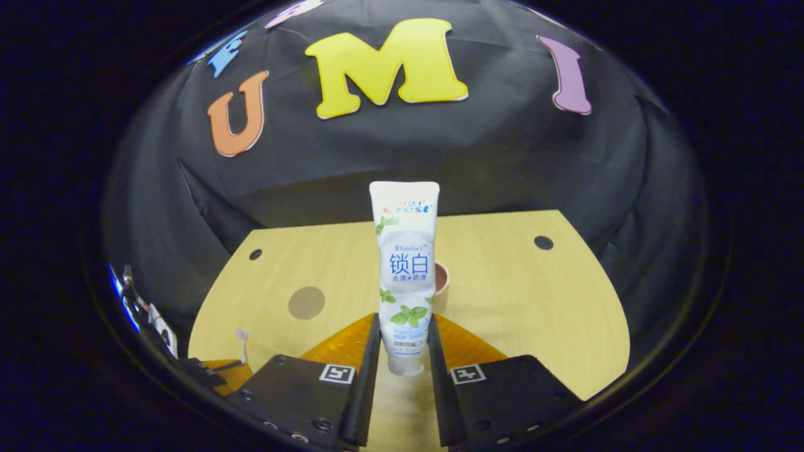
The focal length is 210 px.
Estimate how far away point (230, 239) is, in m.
0.772
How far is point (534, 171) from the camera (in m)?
0.436
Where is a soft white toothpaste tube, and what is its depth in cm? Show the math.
Pixel: (405, 263)
Edge pixels: (380, 278), (435, 278)
Apparent size = 435 - 380 = 55 px
Real size ≈ 3.2 cm
Depth = focal length · real size / apparent size = 210 · 3.2 / 55 = 12.2 cm
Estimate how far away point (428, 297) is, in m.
0.120
